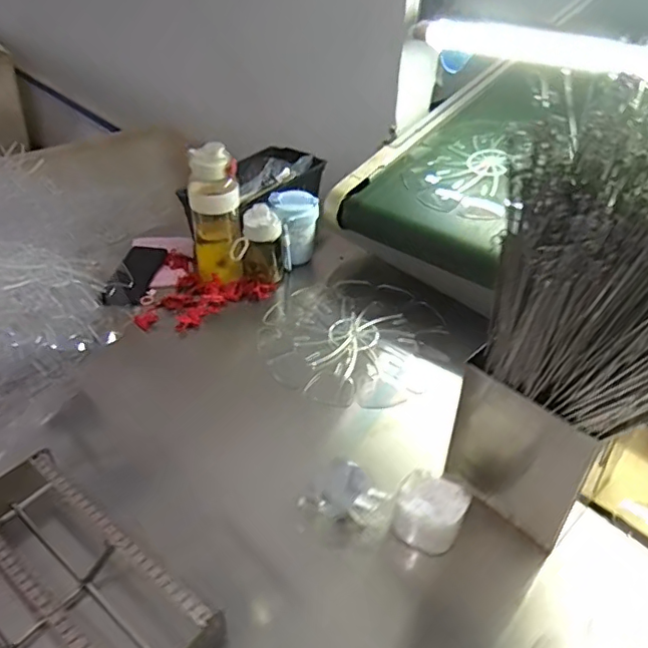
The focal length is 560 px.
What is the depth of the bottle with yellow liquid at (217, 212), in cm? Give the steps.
Opposite edges: (207, 142), (225, 283)
True size ≈ 25.7 cm
Size in the image = √((225 - 207)² + (283 - 142)²) = 142 px
Distance = focal length × true size / size in the image = 560 × 25.7 / 142 = 101.4 cm
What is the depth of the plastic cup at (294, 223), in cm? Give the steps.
Opposite edges: (280, 191), (304, 265)
True size ≈ 15.2 cm
Size in the image = √((304 - 280)² + (265 - 191)²) = 78 px
Distance = focal length × true size / size in the image = 560 × 15.2 / 78 = 109.1 cm
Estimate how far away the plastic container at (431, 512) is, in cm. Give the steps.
Opposite edges: (443, 478), (414, 549)
True size ≈ 9.0 cm
Size in the image = √((443 - 414)² + (549 - 478)²) = 77 px
Distance = focal length × true size / size in the image = 560 × 9.0 / 77 = 65.5 cm
